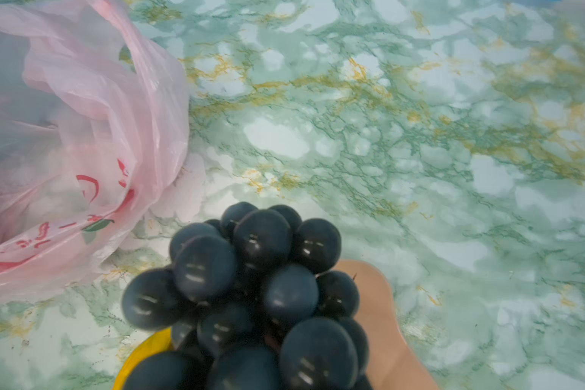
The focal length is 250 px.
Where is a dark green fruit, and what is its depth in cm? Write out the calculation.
Pixel: (153, 302)
Opposite edges: (137, 276), (167, 326)
Size in the image = sqrt((167 - 137)**2 + (326 - 276)**2) = 58 px
Real size ~ 1.7 cm
Depth = focal length * real size / size in the image = 250 * 1.7 / 58 = 7.3 cm
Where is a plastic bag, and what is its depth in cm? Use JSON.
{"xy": [57, 127], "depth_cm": 34.1}
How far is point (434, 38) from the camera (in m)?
0.313
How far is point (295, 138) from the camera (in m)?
0.303
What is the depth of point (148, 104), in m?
0.215
